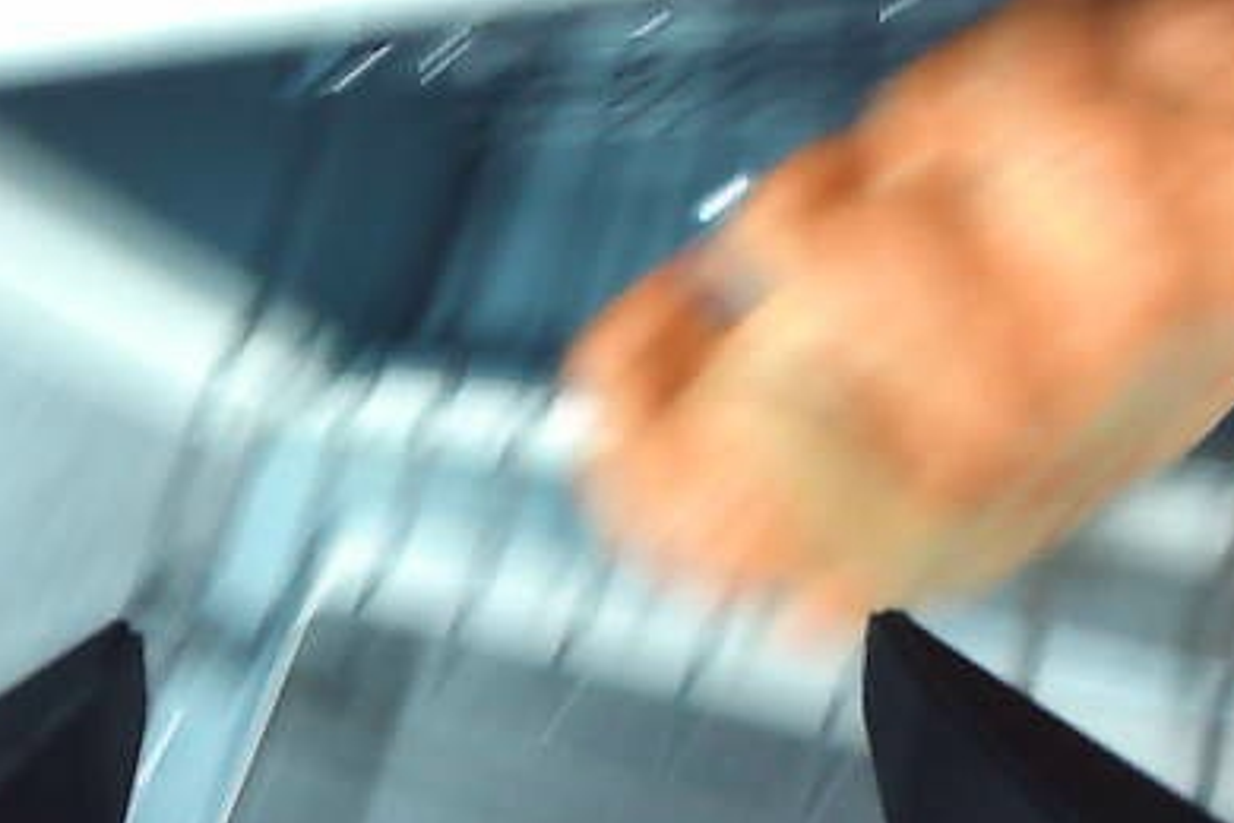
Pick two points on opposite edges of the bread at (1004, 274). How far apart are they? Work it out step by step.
Actual size ≈ 5.7 cm
Endpoints: (873, 99), (1154, 474)
Size in pixels = √((1154 − 873)² + (474 − 99)²) = 469 px
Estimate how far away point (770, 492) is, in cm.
17.1
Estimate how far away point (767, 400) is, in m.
0.169
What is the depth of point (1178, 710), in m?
0.237
